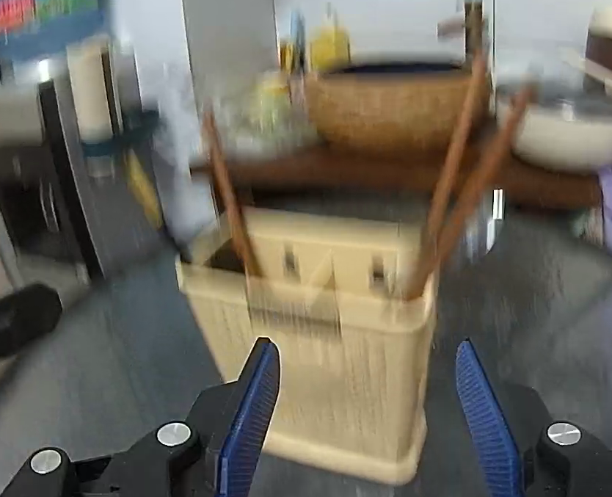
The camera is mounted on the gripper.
(1) At what distance from the camera does the spot at pixel [290, 365] appear (centimeters)?
Solution: 25.2
(2) am i right that the spot at pixel [565, 323] is further from camera than the spot at pixel [307, 176]
Answer yes or no.
Solution: no
(3) How much farther than the spot at pixel [250, 396] is the spot at pixel [416, 62] from the camera (centimeters)?
Solution: 88.2
(4) If you stretched a string from the spot at pixel [307, 176] straight to the spot at pixel [290, 365], how long would it be (centimeters)?
Solution: 59.7
(5) delta depth the spot at pixel [88, 451] vs the spot at pixel [556, 432] (centimeters)?
Solution: 25.6
(6) I want to know how far the spot at pixel [565, 323] is from the spot at pixel [416, 62]. (in centimeters)
Solution: 78.2
(7) What's the length of the vector from the spot at pixel [88, 451] to the spot at pixel [556, 432] (centimeters)?
Solution: 37.4
